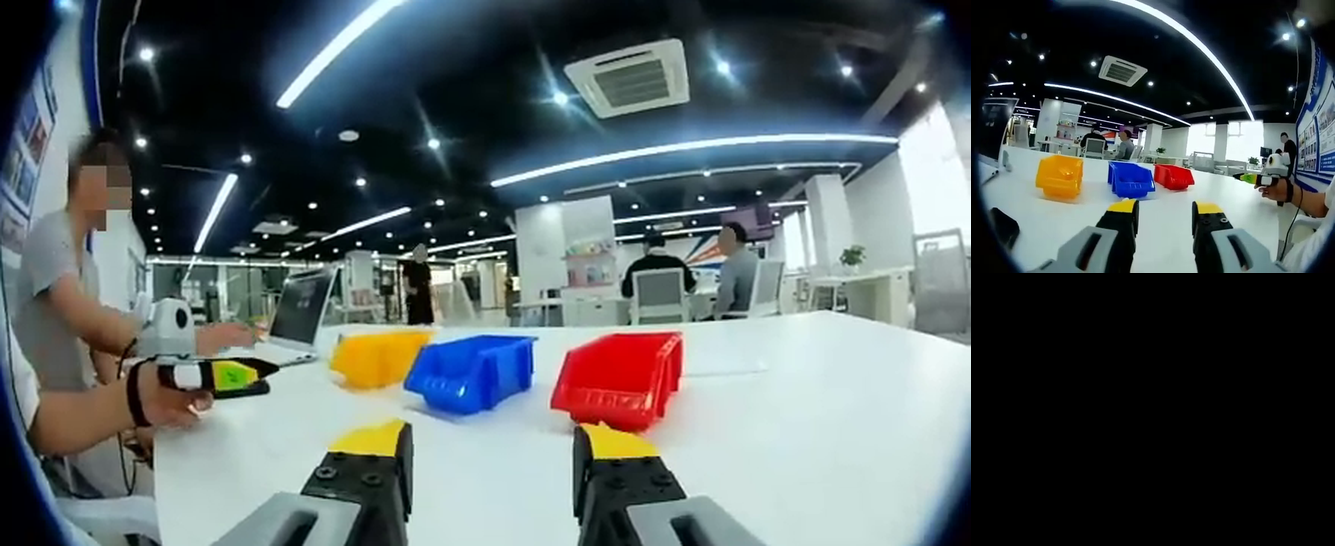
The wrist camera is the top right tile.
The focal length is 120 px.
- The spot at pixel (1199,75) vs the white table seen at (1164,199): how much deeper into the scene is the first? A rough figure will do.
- 2.1 m more distance.
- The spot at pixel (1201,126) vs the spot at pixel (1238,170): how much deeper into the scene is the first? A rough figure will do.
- 3.7 m more distance.
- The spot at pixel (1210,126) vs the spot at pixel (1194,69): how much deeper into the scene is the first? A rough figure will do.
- 2.8 m more distance.
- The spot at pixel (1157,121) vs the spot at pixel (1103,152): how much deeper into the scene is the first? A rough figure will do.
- 3.3 m more distance.
